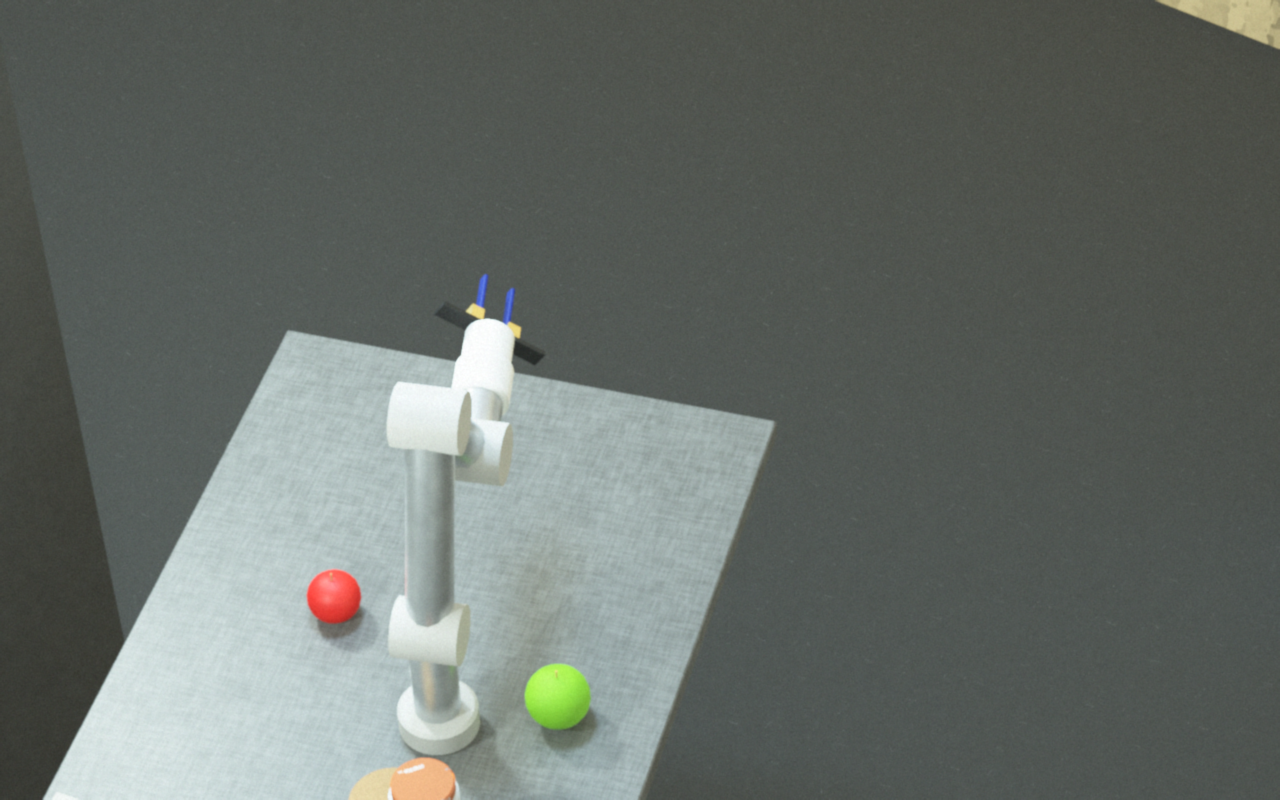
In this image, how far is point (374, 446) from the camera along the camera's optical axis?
13.206 ft

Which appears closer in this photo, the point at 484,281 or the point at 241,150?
the point at 484,281

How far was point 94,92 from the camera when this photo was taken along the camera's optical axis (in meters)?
5.73

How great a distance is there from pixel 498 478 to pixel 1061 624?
150.0 cm

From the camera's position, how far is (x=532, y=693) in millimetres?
3668

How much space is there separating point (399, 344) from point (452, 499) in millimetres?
1775

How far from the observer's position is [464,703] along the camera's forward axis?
3687 mm

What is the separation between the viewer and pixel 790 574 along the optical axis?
4.89 metres

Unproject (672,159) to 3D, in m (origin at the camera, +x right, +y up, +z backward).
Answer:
(0.055, 0.408, -5.563)

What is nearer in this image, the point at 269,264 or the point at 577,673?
the point at 577,673

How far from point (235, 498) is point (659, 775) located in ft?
3.05

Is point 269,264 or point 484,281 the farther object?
point 269,264

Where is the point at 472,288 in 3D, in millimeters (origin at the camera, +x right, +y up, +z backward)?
(-273, 182, -5348)

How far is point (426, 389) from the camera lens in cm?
345.2

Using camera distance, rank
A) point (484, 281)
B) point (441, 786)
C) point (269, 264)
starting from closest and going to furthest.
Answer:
point (441, 786) < point (484, 281) < point (269, 264)

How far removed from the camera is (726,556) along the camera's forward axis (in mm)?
3883

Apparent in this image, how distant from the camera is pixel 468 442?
350.1 cm

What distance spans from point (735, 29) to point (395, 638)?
2.46m

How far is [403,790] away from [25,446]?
3.362ft

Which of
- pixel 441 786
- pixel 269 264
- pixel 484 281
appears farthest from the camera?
pixel 269 264

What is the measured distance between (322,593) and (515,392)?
435mm

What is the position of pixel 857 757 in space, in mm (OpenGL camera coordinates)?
(308, -506, -4640)

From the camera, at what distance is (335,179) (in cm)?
554.8
